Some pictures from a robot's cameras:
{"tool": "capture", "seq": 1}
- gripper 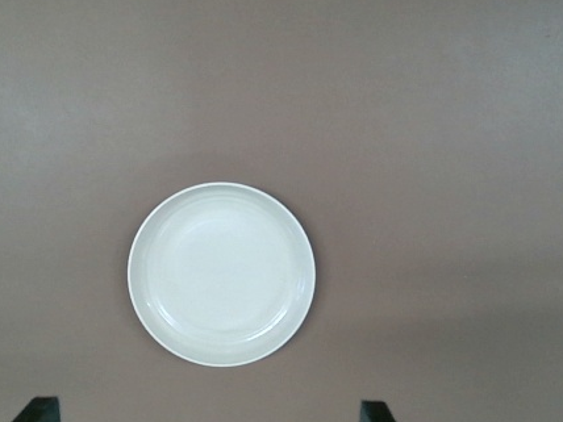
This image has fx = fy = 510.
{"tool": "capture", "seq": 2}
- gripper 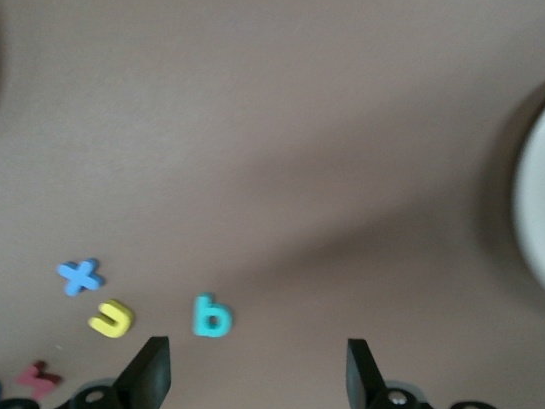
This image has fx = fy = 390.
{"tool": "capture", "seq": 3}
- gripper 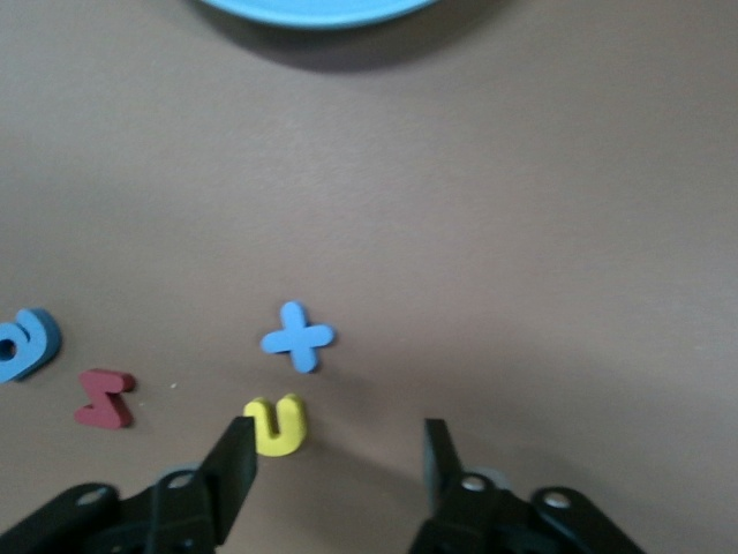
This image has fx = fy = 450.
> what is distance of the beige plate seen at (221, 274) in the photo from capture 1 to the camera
about 0.551 m
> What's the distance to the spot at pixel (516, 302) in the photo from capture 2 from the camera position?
about 0.290 m
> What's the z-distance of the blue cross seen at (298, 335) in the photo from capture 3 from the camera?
about 0.187 m
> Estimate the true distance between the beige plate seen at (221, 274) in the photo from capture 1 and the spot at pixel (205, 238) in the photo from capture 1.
about 0.043 m
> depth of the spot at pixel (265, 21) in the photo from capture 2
about 0.258 m
